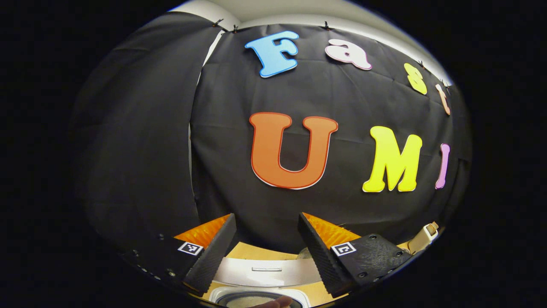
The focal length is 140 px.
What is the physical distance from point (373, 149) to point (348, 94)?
23.2cm

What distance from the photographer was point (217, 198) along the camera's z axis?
489 mm

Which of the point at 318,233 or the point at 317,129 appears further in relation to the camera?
the point at 317,129

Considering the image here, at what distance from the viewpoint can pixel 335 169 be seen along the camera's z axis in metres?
0.410

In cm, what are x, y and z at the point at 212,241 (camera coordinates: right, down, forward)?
(-4.6, 7.4, 7.6)

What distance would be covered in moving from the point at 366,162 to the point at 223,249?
47.3cm

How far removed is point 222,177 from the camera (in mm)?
473

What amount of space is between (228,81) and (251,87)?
0.371 ft

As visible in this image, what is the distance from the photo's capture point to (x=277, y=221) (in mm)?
450

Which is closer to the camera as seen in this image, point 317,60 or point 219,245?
point 219,245

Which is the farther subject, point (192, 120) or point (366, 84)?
point (192, 120)

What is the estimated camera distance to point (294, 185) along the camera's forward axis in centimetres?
43.6

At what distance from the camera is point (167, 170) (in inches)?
15.06

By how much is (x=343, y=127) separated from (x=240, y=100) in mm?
377

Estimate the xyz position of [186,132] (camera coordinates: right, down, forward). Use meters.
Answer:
(-0.332, -0.101, 0.439)

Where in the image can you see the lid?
(267, 273)

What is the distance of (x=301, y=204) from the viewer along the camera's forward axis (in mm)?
433

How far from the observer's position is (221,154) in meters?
0.468
